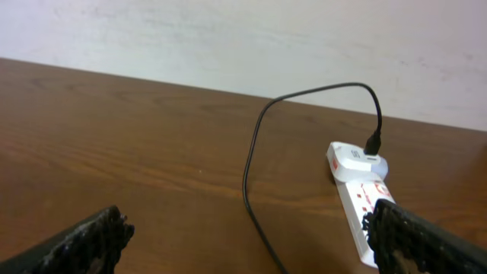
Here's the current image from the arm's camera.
### Is the white adapter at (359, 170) leftward or rightward of the gripper?
Right

### Still short of the white adapter after the jaws advance 0.5 metres straight ahead?
No

